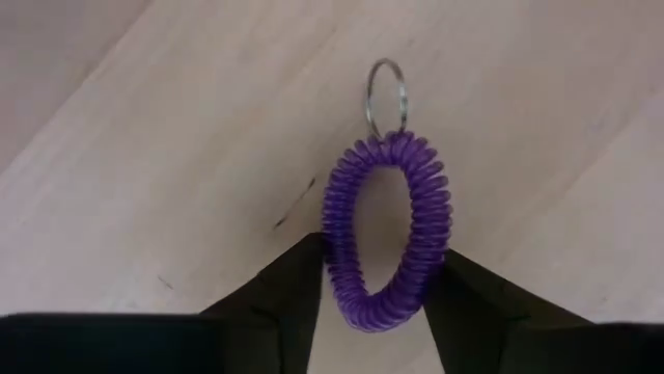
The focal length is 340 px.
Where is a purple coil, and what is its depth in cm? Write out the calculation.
Location: (375, 312)
Endpoints: (379, 140), (398, 324)
Apparent size = sqrt((398 - 379)^2 + (324 - 140)^2) = 185 px
Actual size: about 4.7 cm
Depth = focal length * actual size / apparent size = 340 * 4.7 / 185 = 8.6 cm
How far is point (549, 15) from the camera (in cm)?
9.1
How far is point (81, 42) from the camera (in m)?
0.09
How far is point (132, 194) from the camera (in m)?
0.09
